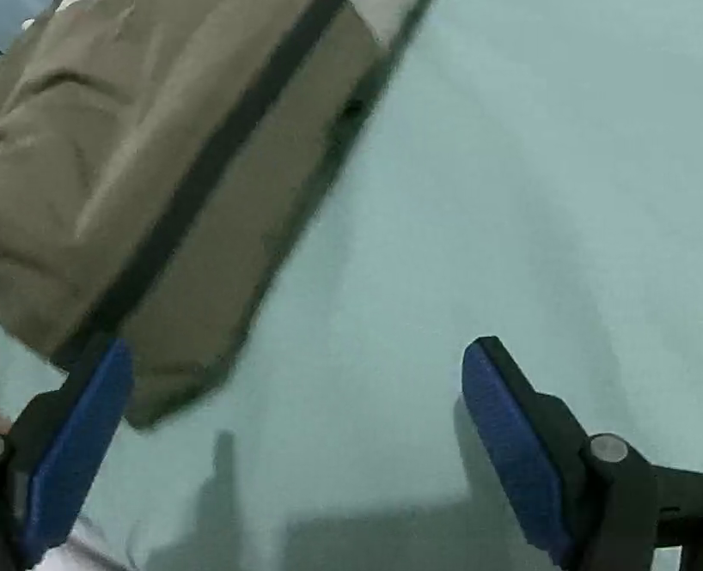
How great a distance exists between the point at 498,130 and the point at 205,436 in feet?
0.60

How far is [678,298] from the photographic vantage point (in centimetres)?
15.7

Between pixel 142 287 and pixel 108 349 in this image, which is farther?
pixel 142 287

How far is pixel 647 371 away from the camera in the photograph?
0.15 metres

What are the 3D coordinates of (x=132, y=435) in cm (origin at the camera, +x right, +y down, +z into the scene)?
(-9.9, 7.4, 22.5)

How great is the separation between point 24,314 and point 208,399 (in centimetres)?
8.5

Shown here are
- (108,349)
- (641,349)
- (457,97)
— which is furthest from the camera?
(457,97)

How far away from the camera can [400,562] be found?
162 millimetres

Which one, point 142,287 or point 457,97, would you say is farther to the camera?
point 457,97

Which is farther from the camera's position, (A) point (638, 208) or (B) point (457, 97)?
(B) point (457, 97)

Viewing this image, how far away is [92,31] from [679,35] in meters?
0.30

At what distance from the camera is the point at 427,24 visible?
26.8 cm

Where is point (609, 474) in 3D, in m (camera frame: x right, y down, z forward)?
(0.041, 0.031, 0.074)

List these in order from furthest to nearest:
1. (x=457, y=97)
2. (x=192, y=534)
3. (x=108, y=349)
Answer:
(x=457, y=97), (x=192, y=534), (x=108, y=349)

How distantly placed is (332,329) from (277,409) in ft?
0.13

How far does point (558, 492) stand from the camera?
7.5 cm

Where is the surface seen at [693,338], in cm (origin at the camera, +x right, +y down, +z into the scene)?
(11.5, 2.3, 14.9)

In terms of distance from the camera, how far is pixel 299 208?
24.6 centimetres

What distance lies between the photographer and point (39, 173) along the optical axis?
0.17 meters

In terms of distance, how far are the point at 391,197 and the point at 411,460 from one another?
0.370 feet

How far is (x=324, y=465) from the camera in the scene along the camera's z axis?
188mm

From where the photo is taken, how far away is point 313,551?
6.85 inches

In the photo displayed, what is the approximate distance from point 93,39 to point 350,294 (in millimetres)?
180
